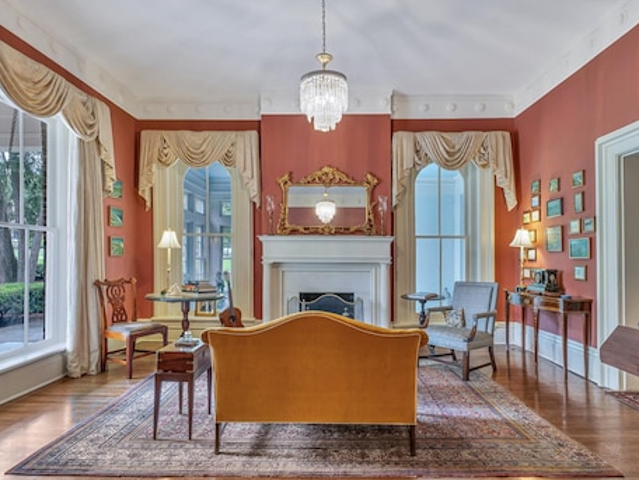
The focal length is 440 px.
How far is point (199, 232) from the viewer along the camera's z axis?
21.1 ft

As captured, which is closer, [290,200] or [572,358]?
[572,358]

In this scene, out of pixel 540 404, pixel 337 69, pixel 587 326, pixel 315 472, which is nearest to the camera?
pixel 315 472

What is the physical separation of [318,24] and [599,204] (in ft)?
10.4

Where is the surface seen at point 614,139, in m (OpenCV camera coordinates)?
(2.68, -0.91, 4.04)

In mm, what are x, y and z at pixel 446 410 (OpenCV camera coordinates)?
(1014, 1362, 3483)

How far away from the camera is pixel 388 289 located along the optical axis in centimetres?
585

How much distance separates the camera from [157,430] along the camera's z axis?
9.93 feet

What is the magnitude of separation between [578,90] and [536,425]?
11.4 feet

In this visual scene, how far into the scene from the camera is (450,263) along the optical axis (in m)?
6.34

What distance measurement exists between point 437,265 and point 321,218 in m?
1.83

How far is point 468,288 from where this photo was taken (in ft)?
17.3

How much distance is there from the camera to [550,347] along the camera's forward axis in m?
5.05

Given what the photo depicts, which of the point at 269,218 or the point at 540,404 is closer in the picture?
the point at 540,404

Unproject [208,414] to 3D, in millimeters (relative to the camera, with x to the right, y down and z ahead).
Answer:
(-861, 1352, 3390)

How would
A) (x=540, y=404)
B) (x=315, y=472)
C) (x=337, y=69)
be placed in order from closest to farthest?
(x=315, y=472), (x=540, y=404), (x=337, y=69)

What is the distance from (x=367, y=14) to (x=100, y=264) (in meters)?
3.78

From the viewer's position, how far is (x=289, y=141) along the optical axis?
19.9 ft

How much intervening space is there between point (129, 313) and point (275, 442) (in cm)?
372

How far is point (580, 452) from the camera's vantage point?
269 centimetres

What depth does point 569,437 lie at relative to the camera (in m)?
2.93

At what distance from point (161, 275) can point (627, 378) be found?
557 cm

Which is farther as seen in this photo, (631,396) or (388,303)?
(388,303)
